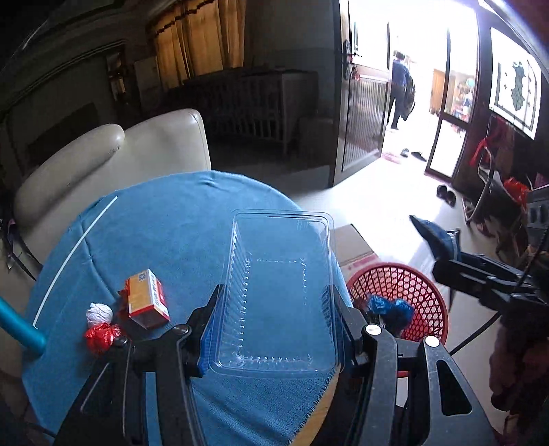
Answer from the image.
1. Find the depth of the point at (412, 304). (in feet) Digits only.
1.3
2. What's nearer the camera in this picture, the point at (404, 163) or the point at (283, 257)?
point at (283, 257)
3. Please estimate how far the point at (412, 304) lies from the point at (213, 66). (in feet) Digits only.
11.3
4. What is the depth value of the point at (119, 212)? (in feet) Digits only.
1.7
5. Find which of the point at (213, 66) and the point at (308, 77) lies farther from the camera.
point at (213, 66)
